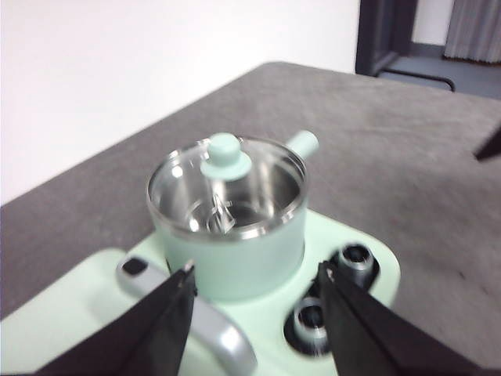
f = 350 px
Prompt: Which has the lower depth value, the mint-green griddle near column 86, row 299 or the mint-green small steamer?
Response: the mint-green griddle

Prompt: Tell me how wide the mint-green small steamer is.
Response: 14.2cm

